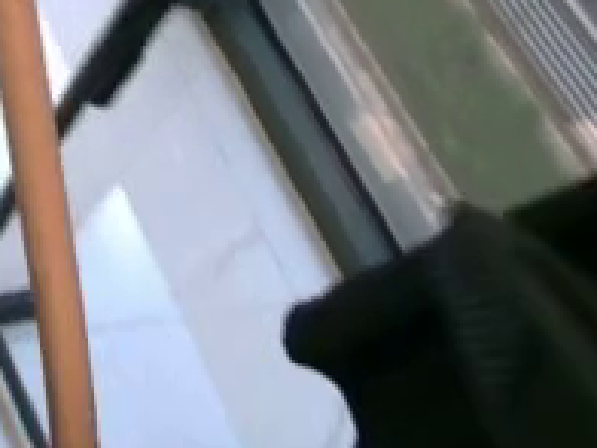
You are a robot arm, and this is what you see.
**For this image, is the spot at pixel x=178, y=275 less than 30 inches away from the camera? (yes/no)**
no

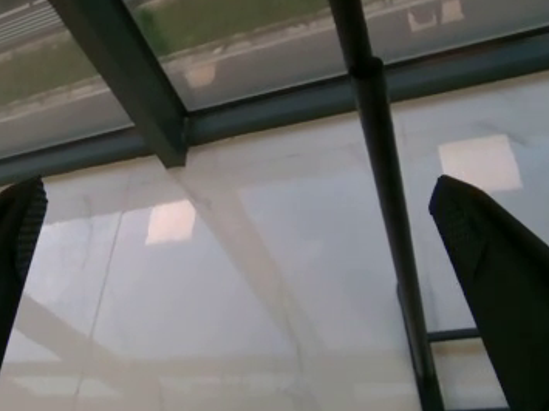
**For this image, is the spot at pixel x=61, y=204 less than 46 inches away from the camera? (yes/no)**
no

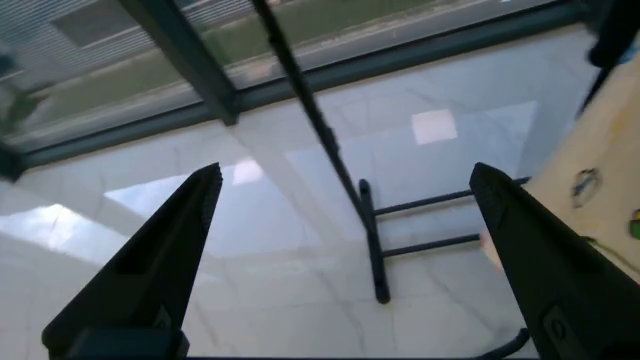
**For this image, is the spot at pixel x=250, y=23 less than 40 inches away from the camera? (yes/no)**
no

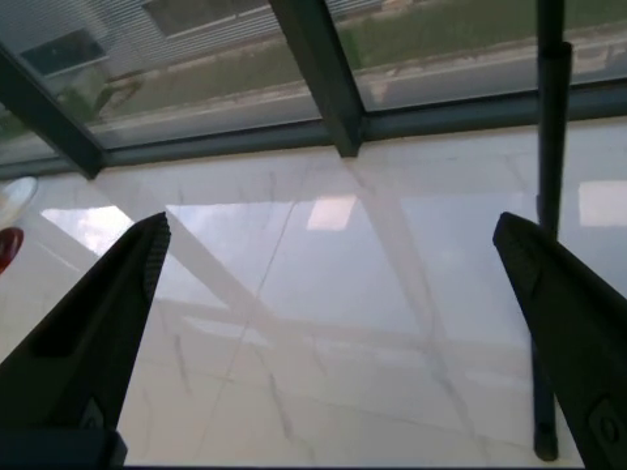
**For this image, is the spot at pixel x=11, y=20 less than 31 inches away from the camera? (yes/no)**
no

